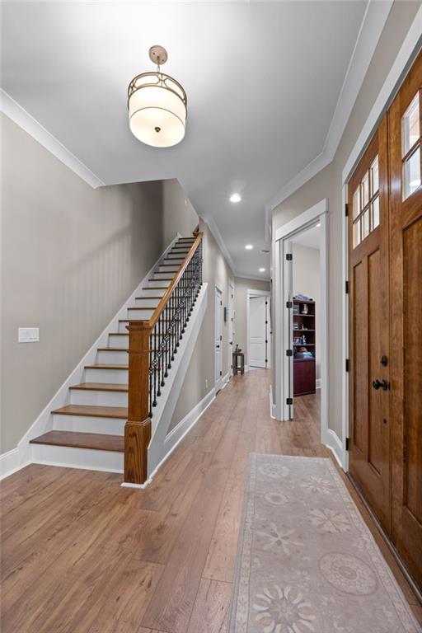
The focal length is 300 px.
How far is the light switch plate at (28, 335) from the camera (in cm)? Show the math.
Opposite edges: (17, 335), (39, 335)
Real size ~ 18.6 cm
Size in pixels = 39 - 17 = 22 px
Depth = focal length * real size / size in pixels = 300 * 18.6 / 22 = 253.6 cm
